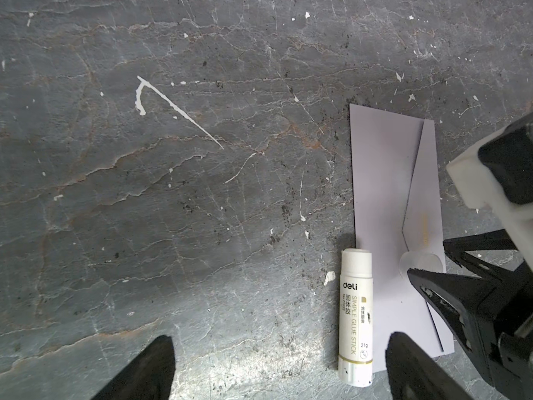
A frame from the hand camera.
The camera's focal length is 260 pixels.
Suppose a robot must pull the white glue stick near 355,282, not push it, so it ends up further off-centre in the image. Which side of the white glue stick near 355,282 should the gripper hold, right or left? Right
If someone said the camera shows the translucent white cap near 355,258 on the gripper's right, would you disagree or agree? Agree
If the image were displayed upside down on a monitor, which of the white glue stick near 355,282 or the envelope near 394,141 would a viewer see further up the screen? The white glue stick
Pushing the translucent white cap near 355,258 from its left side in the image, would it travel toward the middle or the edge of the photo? The edge
